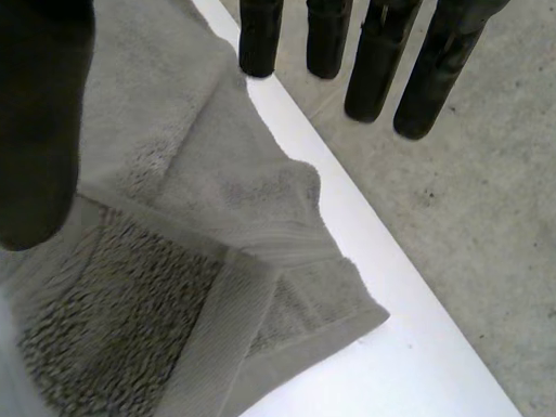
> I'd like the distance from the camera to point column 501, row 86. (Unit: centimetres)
About 55.5 centimetres.
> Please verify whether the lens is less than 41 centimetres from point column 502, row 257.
No.
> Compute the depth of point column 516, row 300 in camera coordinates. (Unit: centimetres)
About 55.7 centimetres.
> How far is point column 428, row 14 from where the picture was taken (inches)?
About 23.3 inches.
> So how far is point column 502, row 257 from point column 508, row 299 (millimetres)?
About 54 millimetres.
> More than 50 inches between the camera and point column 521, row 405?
No.
